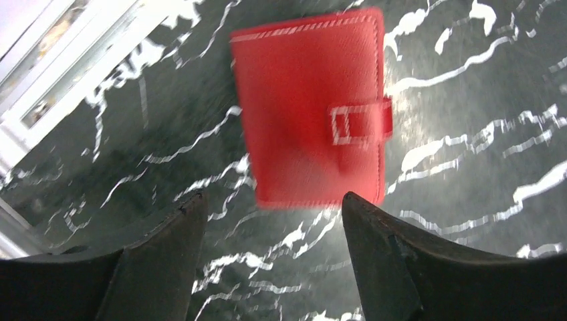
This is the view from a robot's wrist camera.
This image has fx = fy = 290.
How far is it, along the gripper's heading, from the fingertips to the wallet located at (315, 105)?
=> about 3.4cm
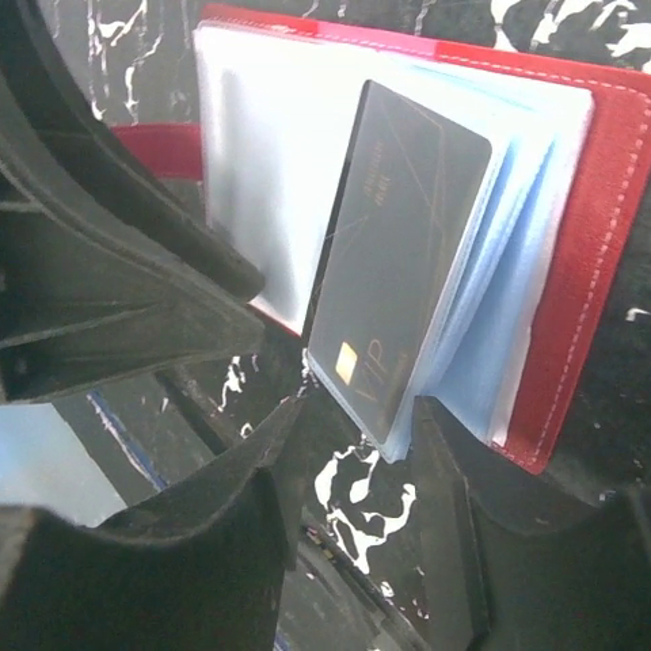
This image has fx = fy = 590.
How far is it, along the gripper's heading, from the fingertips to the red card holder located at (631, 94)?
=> about 3.7cm
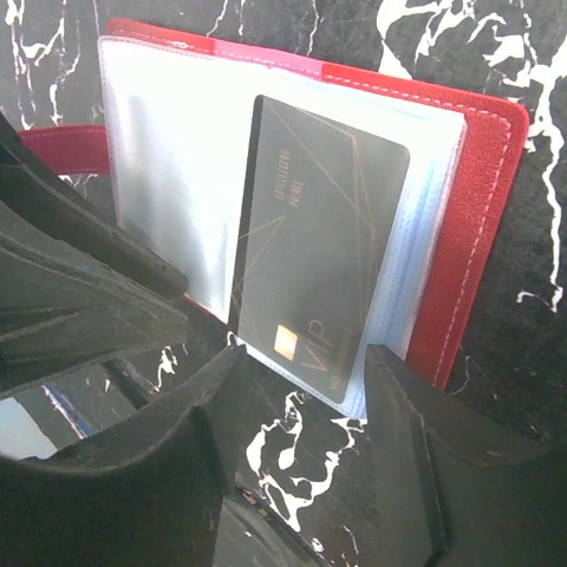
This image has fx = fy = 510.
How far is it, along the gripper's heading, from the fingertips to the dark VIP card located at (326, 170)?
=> about 3.9cm
